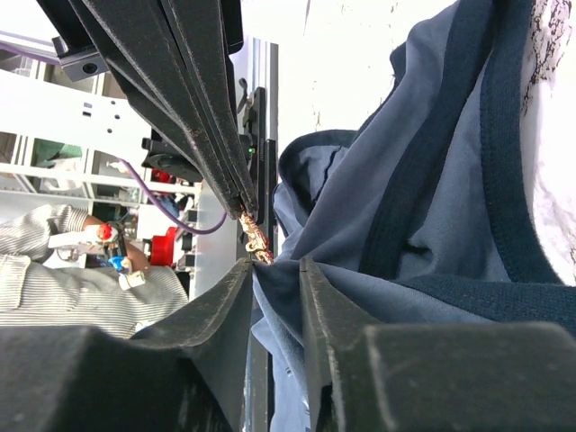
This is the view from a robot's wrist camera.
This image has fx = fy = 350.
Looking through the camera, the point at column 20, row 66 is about 202.4 cm away.
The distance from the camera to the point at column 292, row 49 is 41.5 cm.
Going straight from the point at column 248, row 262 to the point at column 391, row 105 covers 10.1 cm.
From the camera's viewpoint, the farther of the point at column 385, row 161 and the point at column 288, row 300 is the point at column 385, row 161.
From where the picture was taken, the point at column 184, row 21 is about 10.7 cm away.
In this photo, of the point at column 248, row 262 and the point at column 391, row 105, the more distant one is the point at column 391, row 105.
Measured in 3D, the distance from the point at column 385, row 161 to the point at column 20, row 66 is 260.2 cm.
